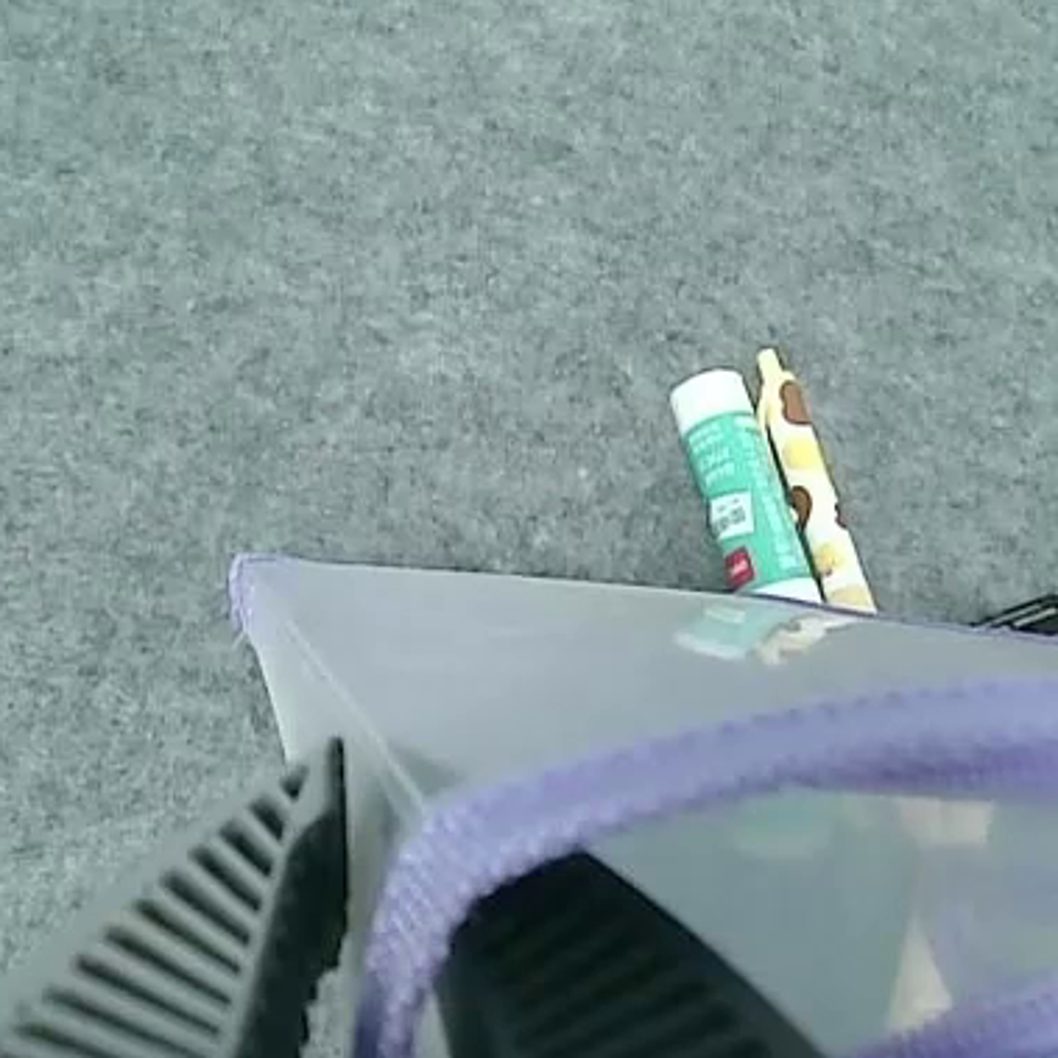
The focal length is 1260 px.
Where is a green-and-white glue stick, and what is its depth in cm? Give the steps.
Pixel: (713, 406)
Opposite edges: (707, 505), (781, 480)
Size in the image = sqrt((781 - 707)**2 + (505 - 480)**2) = 78 px
Actual size ~ 2.0 cm
Distance = focal length * actual size / size in the image = 1260 * 2.0 / 78 = 32.3 cm
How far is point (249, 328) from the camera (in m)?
0.339
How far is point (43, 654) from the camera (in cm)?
29.6
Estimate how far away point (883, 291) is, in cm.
37.3
